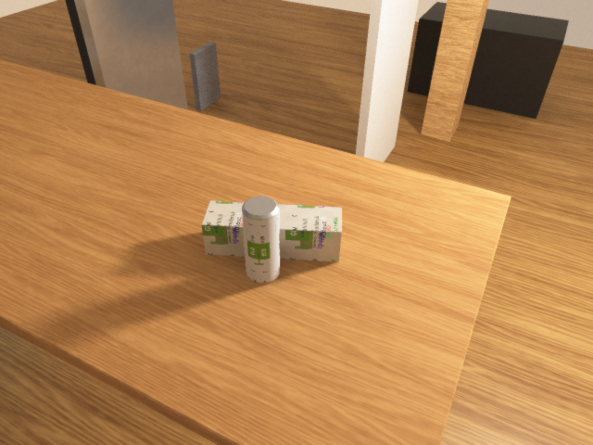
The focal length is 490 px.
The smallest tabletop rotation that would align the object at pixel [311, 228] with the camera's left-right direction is 4 degrees.
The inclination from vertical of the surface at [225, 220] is 90 degrees.
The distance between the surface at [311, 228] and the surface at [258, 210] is 11.5 cm.
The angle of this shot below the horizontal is 39 degrees.
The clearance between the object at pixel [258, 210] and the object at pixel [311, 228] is 0.7 cm.
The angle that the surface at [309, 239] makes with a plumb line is 0 degrees.
